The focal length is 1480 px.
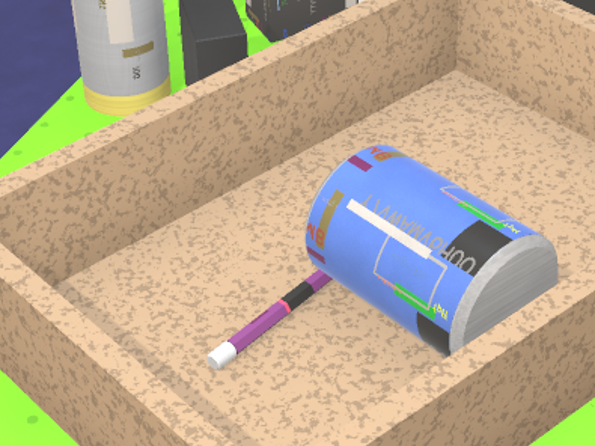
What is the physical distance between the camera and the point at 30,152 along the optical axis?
90.0 cm

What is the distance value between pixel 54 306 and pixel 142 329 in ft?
0.328

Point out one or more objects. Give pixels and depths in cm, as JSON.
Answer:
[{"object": "pencil", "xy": [267, 320], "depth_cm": 75.9}, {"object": "bottle", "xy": [118, 3], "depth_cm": 87.8}, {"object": "can", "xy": [424, 249], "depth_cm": 70.4}]

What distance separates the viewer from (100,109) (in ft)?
3.051

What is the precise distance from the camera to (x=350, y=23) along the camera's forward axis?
863mm

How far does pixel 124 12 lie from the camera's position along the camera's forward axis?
88.3 centimetres

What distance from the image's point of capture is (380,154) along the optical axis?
751mm

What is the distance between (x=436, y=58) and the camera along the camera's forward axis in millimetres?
934

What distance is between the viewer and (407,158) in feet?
2.475

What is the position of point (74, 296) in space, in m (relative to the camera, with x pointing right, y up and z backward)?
(-0.119, -0.039, -0.789)

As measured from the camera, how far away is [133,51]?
90.0 centimetres

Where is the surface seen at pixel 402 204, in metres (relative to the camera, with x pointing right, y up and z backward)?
(0.051, 0.009, -0.721)
